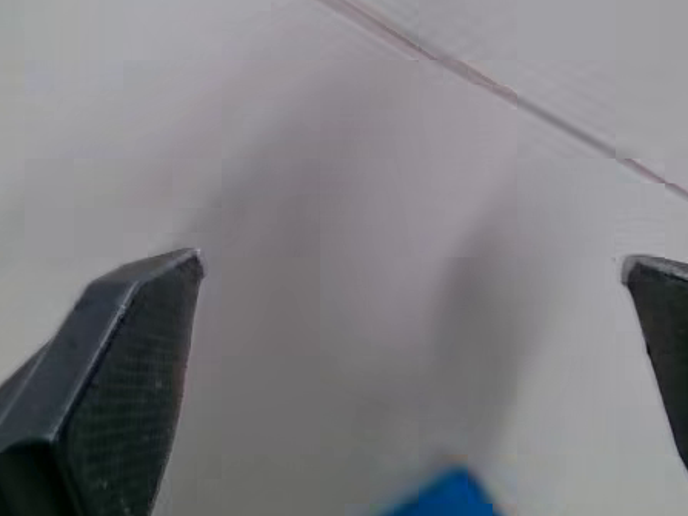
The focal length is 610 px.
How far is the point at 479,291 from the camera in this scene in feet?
0.51

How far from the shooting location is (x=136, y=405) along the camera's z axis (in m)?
0.07

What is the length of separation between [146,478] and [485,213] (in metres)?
0.12

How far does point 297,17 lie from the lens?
0.615ft

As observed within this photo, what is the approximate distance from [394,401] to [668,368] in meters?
0.06

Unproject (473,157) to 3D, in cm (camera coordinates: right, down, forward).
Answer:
(3.7, -2.9, 17.5)

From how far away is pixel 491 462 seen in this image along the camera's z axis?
0.13 meters

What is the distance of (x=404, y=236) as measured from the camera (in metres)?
0.16

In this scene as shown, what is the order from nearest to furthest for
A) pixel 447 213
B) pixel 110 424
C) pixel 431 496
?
pixel 110 424
pixel 431 496
pixel 447 213

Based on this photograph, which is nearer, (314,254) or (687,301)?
(687,301)

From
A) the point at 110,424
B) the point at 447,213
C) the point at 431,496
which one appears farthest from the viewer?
the point at 447,213

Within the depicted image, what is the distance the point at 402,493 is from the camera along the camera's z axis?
0.416 feet

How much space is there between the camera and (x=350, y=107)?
177 mm

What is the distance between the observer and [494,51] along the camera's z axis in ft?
0.63

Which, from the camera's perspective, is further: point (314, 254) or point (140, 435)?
point (314, 254)

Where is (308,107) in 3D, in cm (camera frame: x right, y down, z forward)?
(-1.0, -4.4, 17.5)

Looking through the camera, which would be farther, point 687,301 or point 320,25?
point 320,25

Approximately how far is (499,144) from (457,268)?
0.148 feet

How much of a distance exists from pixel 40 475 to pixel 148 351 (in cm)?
2.1

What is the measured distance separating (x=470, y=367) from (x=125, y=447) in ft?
0.30

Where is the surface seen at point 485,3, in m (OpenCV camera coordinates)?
(0.047, -0.084, 0.200)

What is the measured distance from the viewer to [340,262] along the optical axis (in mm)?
153

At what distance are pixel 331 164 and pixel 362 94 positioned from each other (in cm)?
2.7
